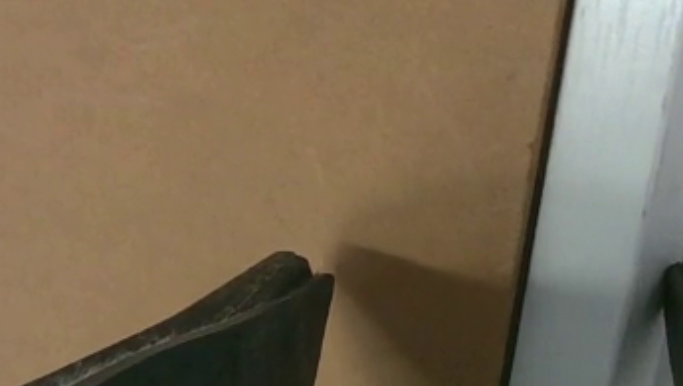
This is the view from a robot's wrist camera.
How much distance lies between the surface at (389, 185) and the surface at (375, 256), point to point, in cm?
1.5 centimeters.
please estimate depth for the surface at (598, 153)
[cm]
13.4 centimeters.
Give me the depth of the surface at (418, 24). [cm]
15.4 centimeters.
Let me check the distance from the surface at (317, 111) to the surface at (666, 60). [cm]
7.1 centimeters.
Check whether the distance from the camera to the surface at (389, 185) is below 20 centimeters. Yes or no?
Yes.
